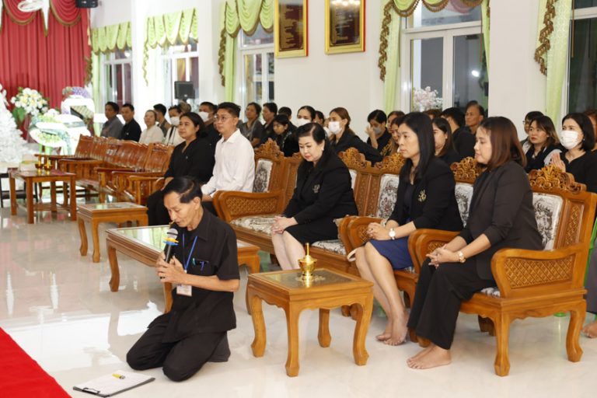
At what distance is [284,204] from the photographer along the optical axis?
6.71 m

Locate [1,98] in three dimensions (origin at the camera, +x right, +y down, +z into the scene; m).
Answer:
(-6.47, -2.20, 16.81)

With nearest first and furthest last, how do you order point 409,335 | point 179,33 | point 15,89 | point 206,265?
point 206,265 → point 409,335 → point 179,33 → point 15,89

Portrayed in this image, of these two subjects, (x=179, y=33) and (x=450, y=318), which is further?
(x=179, y=33)

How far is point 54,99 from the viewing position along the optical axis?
61.2 ft

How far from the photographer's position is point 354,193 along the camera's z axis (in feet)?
18.9

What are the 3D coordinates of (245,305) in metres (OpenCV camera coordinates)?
(-0.37, 0.74, 5.35)

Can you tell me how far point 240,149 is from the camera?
21.8 feet

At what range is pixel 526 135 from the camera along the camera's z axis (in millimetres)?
7703

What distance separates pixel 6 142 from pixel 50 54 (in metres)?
3.20

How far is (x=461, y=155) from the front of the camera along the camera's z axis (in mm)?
6887

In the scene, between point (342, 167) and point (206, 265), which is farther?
point (342, 167)

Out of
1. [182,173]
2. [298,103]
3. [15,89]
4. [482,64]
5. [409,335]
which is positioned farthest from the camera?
[15,89]

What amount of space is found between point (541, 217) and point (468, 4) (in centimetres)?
497

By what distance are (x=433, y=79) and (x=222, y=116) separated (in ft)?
12.8

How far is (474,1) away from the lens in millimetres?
8602

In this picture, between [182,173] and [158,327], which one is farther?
[182,173]

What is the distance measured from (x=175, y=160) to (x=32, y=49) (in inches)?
487

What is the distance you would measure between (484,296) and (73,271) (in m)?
3.73

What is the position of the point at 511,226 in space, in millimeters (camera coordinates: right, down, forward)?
(1109, 144, 4020)

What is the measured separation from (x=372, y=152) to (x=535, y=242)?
3.58 meters

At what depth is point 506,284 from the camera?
3.92m

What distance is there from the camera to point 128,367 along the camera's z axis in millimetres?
4047
